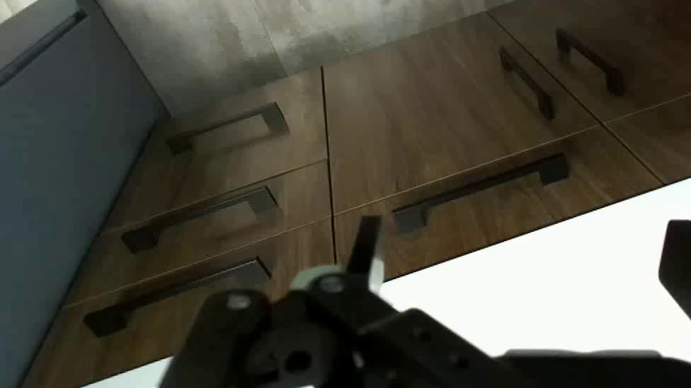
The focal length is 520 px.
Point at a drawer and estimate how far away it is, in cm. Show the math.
Location: (508, 204)
Edges: (337, 255), (632, 156)
Apparent size = sqrt((632 - 337)**2 + (255 - 156)**2) = 311 px
Real size ~ 38.2 cm
Depth = focal length * real size / apparent size = 520 * 38.2 / 311 = 63.9 cm
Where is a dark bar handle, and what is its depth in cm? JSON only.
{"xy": [552, 167], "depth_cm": 63.4}
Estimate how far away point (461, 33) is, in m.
1.118
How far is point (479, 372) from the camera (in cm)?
8.2
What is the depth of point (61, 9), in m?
0.993
